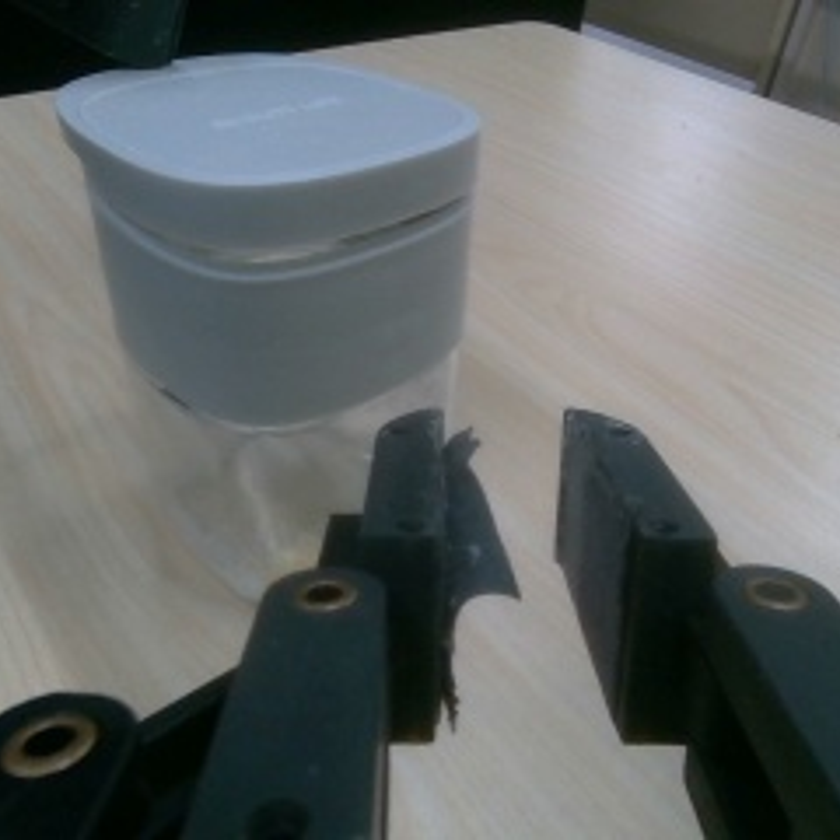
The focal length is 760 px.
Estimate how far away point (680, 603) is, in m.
0.067
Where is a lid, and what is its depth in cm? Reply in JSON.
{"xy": [257, 152], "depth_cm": 13.9}
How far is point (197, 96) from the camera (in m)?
0.161
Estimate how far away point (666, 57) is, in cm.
169.1
